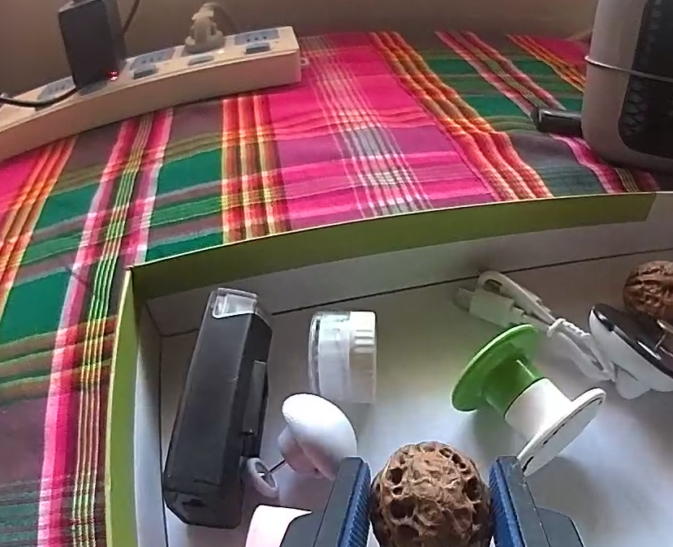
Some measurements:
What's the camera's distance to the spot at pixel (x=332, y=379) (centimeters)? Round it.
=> 13 centimeters or so.
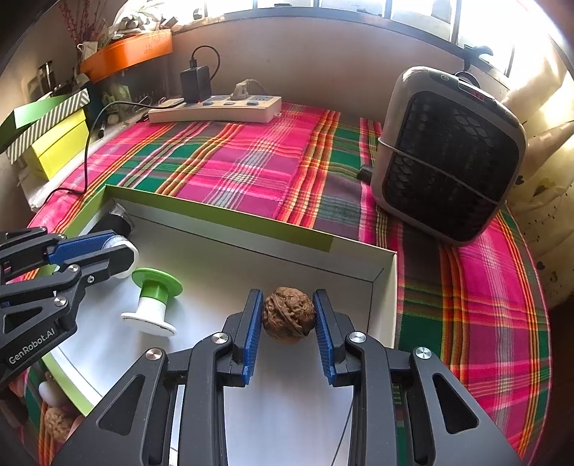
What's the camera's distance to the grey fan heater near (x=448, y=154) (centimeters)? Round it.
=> 11 centimeters or so.
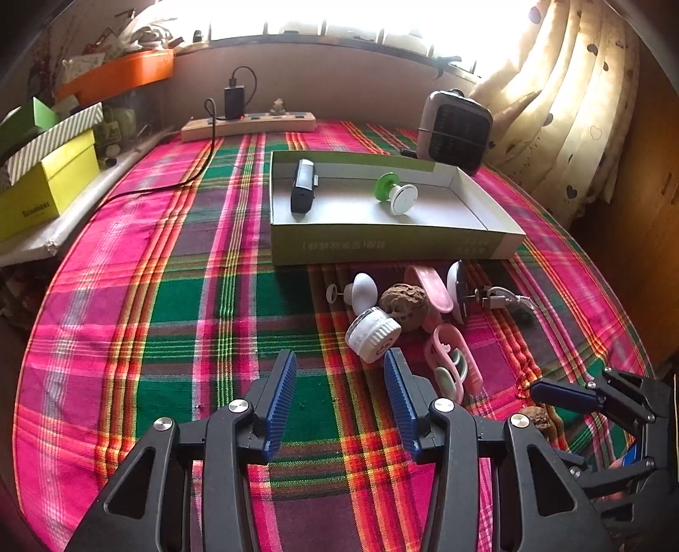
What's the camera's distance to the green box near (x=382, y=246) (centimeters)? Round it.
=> 19 centimeters or so.
